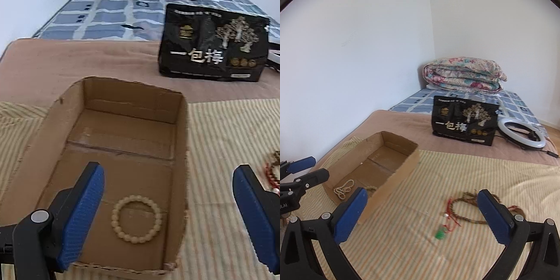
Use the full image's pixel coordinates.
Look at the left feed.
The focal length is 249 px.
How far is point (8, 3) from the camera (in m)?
0.505
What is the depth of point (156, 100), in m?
0.378
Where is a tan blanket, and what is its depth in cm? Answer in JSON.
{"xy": [93, 60], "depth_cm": 54.6}
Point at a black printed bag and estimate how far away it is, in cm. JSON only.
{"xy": [214, 44], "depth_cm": 50.2}
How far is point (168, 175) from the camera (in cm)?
31.5
